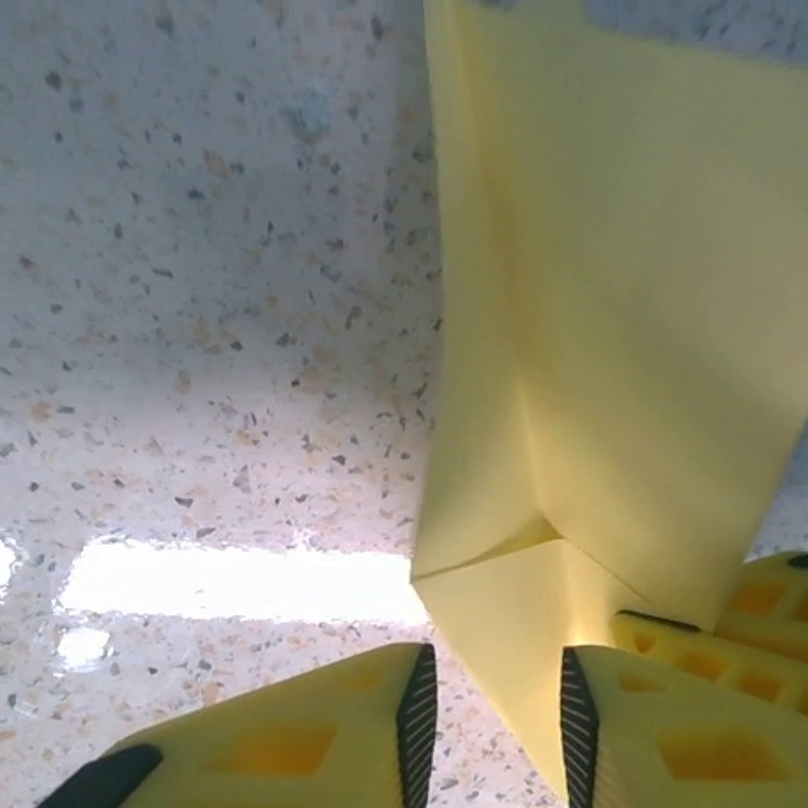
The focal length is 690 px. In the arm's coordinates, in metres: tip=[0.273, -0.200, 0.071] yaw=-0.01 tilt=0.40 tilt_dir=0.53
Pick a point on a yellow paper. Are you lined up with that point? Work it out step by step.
Yellow paper: at (669, 213)
Where the gripper would land: (405, 509)
Gap right in the picture ≈ 0.036 m
Gap up in the picture ≈ 0.060 m
Picture right, in the arm's axes = (cos(yaw), sin(yaw)) = (cos(-0.01), sin(-0.01)) = (1.000, -0.010)
Picture up, in the arm's axes = (-sin(yaw), cos(yaw)) = (0.010, 1.000)
Move = gap right × picture right + gap up × picture up = 0.036 × (1.000, -0.010) + 0.060 × (0.010, 1.000) = (0.037, 0.060) m
New position = tip + move = (0.273, -0.200) + (0.037, 0.060) = (0.310, -0.140) m
Distance to move = √(0.037² + 0.060²) = 0.070 m
Lined up (within 0.02 m)? 0.070 ≥ 0.02, so no
